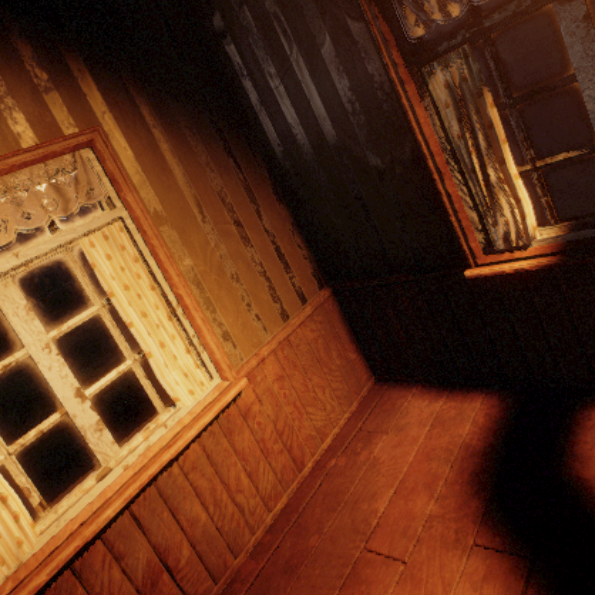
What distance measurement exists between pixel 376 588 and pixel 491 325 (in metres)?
1.53

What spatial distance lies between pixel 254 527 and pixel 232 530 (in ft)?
0.51

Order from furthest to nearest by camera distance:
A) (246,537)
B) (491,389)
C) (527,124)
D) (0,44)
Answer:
(527,124) → (491,389) → (246,537) → (0,44)

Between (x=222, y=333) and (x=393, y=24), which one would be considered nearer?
(x=393, y=24)

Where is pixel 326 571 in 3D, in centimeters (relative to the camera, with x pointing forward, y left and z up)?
(241, -13, -133)

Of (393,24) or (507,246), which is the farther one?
(507,246)

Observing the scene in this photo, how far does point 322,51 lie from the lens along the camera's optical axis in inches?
99.8

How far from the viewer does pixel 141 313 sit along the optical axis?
237cm

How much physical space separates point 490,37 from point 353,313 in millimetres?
1983

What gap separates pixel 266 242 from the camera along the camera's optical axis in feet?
10.2

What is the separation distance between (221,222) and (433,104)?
1407 mm

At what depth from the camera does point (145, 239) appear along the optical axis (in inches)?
94.6

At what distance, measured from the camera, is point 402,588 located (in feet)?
7.11

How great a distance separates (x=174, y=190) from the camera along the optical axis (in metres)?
2.63

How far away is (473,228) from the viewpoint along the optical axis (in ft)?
8.39

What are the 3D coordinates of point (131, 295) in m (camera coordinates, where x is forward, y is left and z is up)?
(2.34, 0.87, 0.02)

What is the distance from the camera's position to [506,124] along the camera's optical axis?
36.8 ft

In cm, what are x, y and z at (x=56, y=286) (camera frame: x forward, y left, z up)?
(3551, 1943, 96)

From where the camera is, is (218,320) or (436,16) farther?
(218,320)

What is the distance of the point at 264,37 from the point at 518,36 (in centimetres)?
1156

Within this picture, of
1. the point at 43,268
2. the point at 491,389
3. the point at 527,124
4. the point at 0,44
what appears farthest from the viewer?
the point at 43,268

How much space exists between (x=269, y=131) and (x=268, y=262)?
2.99 feet

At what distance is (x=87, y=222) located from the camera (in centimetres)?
220
